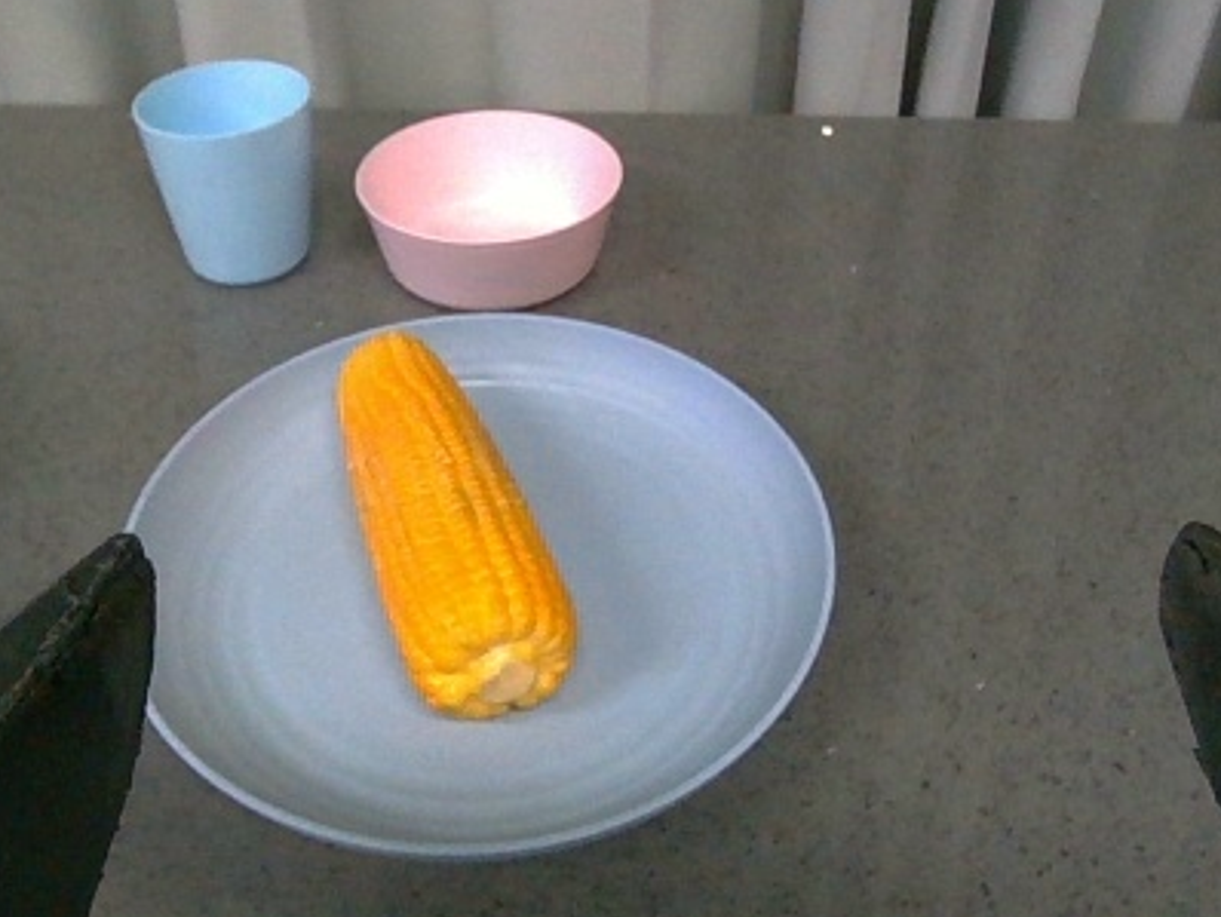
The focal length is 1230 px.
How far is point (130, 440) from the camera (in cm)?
47.2
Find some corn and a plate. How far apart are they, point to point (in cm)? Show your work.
Corn: at (467, 575), depth ≈ 34.8 cm
Plate: at (670, 492), depth ≈ 43.7 cm
Gap across the image ≈ 6.7 cm
Depth gap = 43.7 - 34.8 = 8.9 cm
Straight-line distance = sqrt(gap across the image^2 + depth gap^2) = sqrt(6.7^2 + 8.9^2) = 11.1 cm
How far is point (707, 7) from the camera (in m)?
0.677
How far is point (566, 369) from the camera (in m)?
0.478
